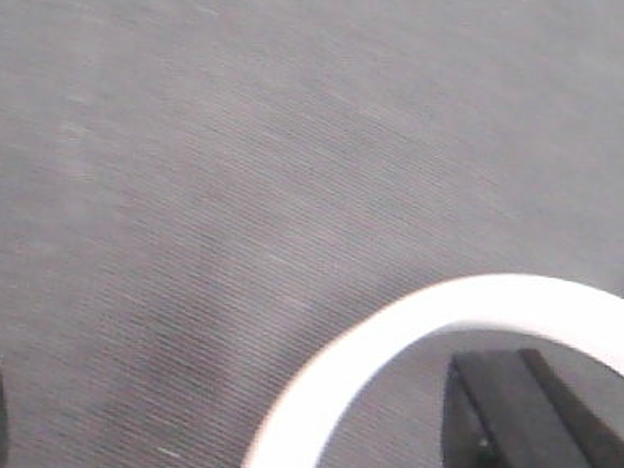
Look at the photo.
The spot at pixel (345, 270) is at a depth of 253mm.
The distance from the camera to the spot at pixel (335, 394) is 215mm.
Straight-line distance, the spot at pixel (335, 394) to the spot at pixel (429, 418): 44mm.
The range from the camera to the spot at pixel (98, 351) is 217mm.
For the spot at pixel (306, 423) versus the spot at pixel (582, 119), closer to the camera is the spot at pixel (306, 423).
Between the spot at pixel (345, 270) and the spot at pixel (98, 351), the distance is 80mm.
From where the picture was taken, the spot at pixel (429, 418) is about 247mm away.
